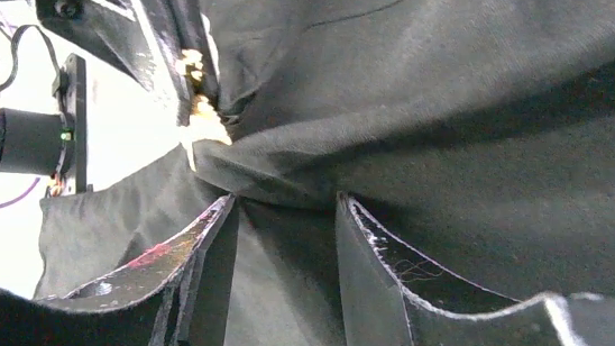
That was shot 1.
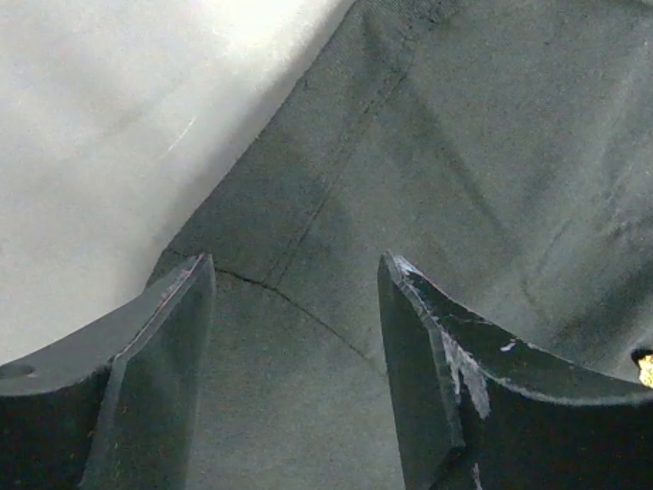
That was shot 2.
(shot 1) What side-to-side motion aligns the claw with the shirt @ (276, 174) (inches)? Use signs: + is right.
-0.2

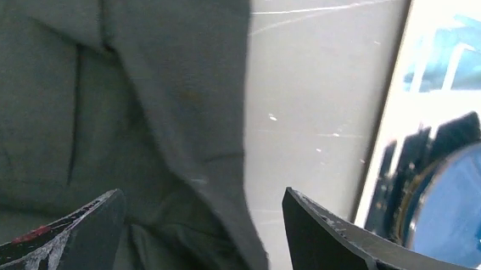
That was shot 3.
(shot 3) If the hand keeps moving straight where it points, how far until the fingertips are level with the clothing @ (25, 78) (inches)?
2.7

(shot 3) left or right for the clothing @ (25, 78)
left

